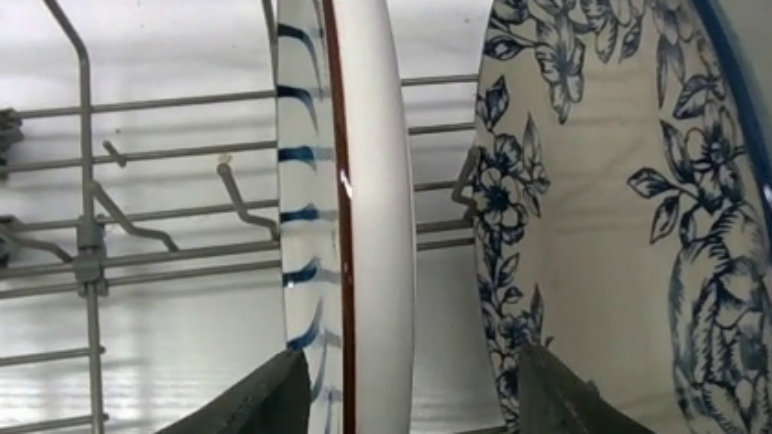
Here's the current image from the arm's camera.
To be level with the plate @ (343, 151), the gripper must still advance 1.8cm.
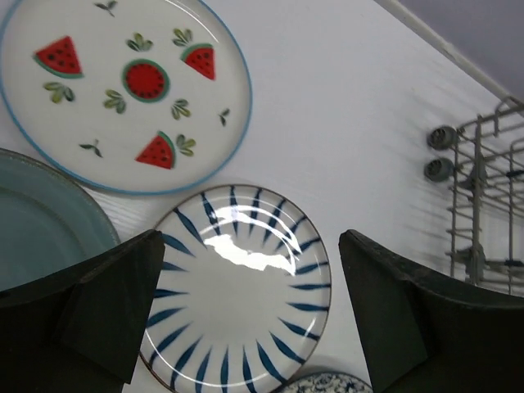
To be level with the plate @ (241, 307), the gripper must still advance 3.3cm.
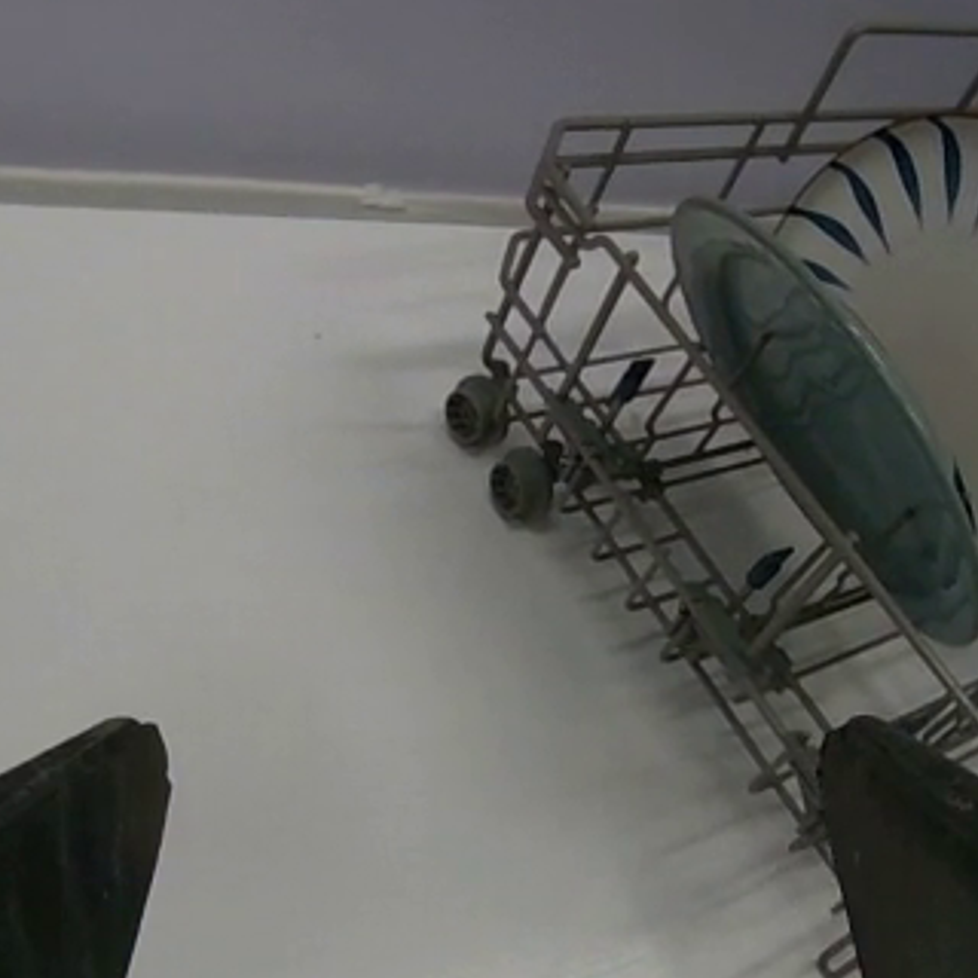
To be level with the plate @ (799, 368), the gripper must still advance 28.4cm.
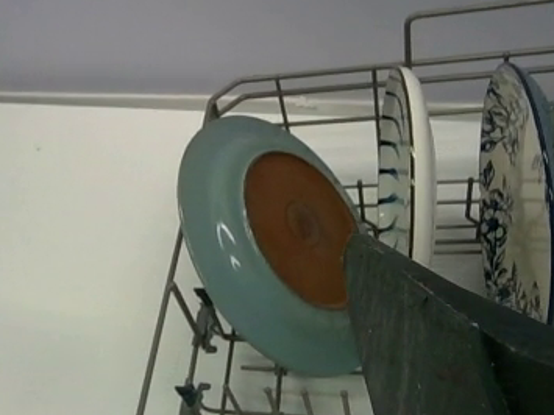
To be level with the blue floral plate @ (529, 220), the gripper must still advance 16.9cm.
